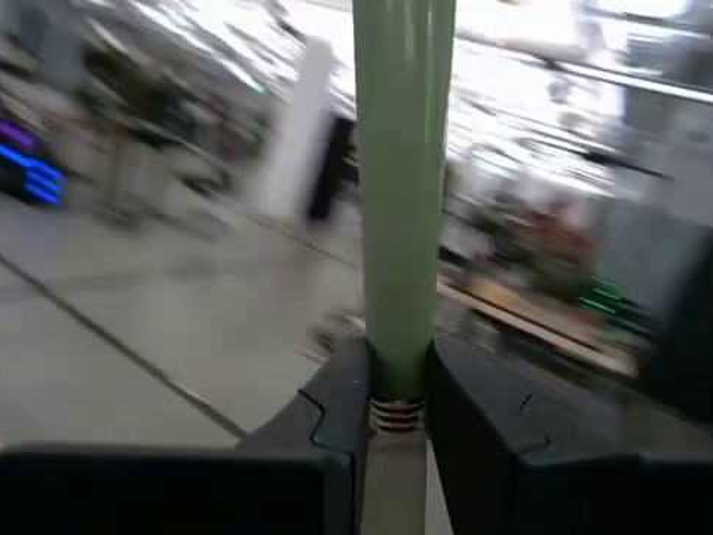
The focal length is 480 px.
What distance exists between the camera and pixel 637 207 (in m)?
4.416

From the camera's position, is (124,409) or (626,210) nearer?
(124,409)

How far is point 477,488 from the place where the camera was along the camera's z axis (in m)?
0.073

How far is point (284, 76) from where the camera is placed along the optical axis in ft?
17.568

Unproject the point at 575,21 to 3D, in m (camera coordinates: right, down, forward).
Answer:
(2.111, -2.370, 4.616)

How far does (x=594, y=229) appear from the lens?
4522 mm

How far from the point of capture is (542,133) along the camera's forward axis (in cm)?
483.1

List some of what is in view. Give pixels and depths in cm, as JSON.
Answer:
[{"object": "pale green utensil", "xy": [401, 193], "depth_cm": 8.3}]

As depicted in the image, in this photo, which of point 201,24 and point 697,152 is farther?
point 201,24

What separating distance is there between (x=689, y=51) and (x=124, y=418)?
5401mm

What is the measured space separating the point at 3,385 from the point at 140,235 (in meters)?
2.655

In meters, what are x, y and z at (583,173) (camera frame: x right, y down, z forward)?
(2.242, -0.934, 4.753)

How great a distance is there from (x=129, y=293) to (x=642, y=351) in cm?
422.6

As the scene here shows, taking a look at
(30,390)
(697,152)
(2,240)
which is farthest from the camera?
(697,152)

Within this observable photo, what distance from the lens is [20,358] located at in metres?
2.404

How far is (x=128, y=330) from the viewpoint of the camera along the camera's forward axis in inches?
117.44

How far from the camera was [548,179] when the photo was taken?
187.71 inches

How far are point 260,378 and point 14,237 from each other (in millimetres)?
2400
